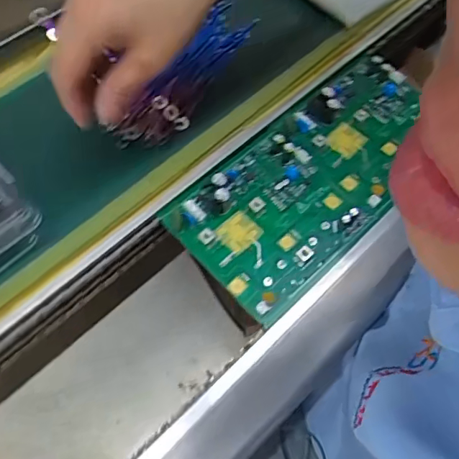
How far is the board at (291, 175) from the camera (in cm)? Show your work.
Edge pixels: (212, 275), (411, 83)
Real size ≈ 22.8 cm
Size in pixels = √((411 − 212)² + (275 − 83)²) = 277 px
Focal length ≈ 490 px
Depth = focal length × real size / size in pixels = 490 × 22.8 / 277 = 40.3 cm
